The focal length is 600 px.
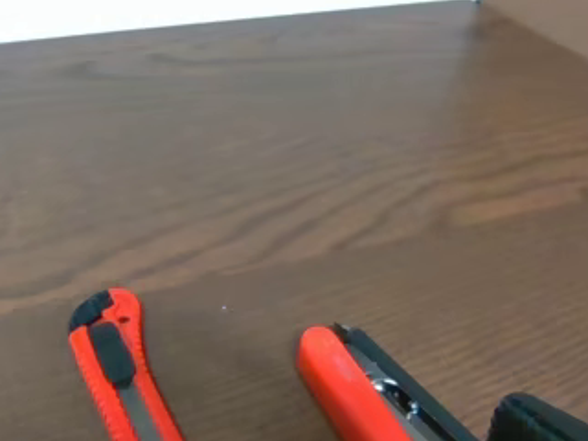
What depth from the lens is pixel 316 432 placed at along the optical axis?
0.25m

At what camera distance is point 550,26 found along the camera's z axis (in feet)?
2.11

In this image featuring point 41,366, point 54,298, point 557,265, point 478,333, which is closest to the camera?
point 41,366

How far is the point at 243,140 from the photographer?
0.42 meters

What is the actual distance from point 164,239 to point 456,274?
0.16 m

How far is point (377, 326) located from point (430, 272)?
54mm

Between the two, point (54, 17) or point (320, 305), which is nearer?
point (320, 305)

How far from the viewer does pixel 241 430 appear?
0.24m

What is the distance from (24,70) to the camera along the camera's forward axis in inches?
18.64

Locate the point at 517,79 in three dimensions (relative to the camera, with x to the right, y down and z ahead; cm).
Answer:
(19.0, -12.2, 55.2)

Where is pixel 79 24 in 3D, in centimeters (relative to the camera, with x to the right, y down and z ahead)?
(-20.0, -18.4, 53.6)

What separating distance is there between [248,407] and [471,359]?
0.11 meters

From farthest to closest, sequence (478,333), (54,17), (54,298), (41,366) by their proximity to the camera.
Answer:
1. (54,17)
2. (478,333)
3. (54,298)
4. (41,366)

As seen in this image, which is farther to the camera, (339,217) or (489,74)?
(489,74)

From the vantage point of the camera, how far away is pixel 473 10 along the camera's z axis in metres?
0.69

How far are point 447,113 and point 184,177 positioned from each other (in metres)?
0.22

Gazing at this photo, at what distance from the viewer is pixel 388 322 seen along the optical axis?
30.4 cm

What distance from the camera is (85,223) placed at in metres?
0.33

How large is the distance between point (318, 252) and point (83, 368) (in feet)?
0.48

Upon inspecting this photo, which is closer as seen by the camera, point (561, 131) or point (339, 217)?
point (339, 217)

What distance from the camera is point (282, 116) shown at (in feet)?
1.49

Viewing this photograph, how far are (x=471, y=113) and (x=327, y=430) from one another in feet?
1.05

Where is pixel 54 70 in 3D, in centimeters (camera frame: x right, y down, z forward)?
(-20.2, -12.7, 47.9)
